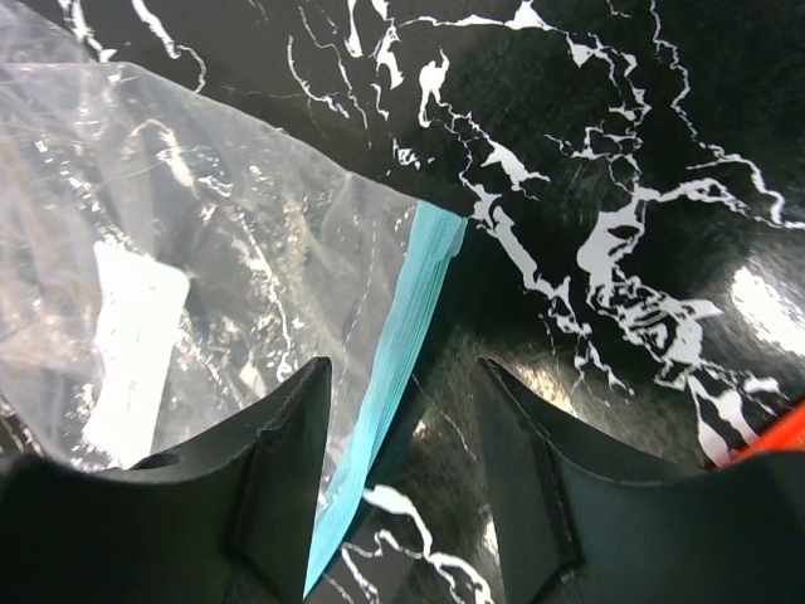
- To move the bag at (189, 252) farther from the frame's centre, would a right or left pan of the camera help?
- right
- If you kept only the pixel columns with index below width / 2, would the part of the bag at (189, 252) still be visible?
- yes
